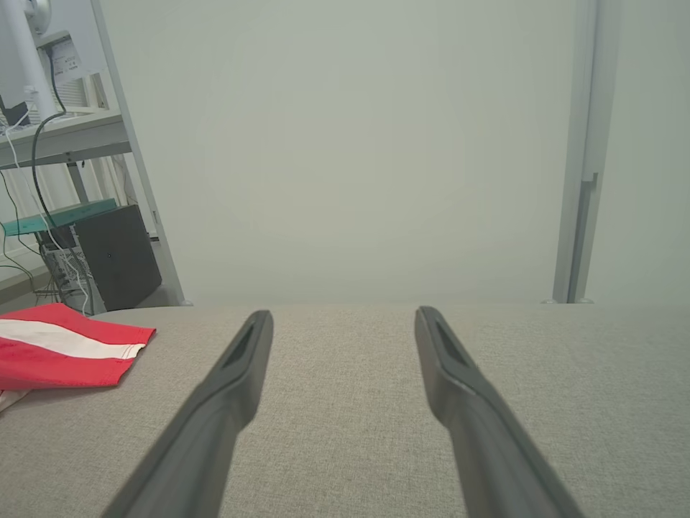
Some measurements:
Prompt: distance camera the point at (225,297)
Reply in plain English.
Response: The point at (225,297) has a depth from the camera of 37.8 inches.

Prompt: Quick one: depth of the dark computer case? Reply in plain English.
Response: The camera is separated from the dark computer case by 61.7 inches.

